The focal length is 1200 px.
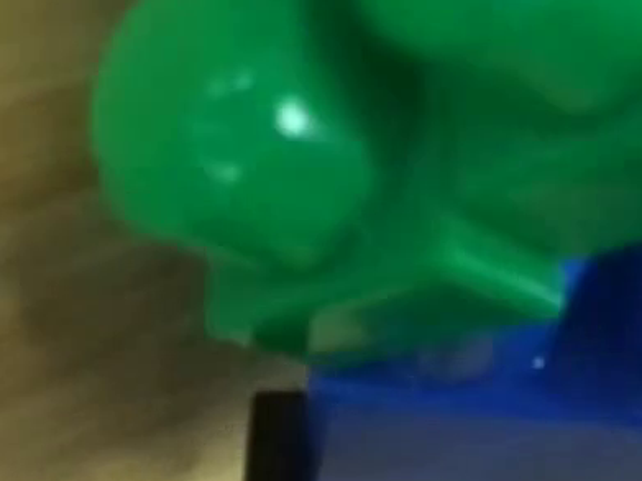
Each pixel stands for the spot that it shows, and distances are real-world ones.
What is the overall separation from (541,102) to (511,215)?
0.011 m

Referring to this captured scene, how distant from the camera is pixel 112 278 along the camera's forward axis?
0.497 feet

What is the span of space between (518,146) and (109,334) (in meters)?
0.078

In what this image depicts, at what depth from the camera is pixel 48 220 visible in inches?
5.65

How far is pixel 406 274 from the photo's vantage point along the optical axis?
3.89 inches

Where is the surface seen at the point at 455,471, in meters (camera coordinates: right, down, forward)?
(0.015, 0.026, 0.134)

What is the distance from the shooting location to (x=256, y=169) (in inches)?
3.63

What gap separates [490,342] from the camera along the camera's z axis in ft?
0.393

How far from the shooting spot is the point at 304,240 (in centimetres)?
9.8

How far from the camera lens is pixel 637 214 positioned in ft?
0.308

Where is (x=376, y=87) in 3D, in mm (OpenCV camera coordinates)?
(4, -12, 96)

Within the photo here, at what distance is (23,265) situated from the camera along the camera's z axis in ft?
0.471

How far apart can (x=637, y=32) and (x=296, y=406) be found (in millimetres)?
84

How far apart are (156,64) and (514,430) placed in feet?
0.183

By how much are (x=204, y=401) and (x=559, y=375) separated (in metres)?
0.060

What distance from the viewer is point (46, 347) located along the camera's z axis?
14.9cm

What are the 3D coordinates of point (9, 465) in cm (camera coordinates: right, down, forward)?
(-3.9, 2.9, 15.1)
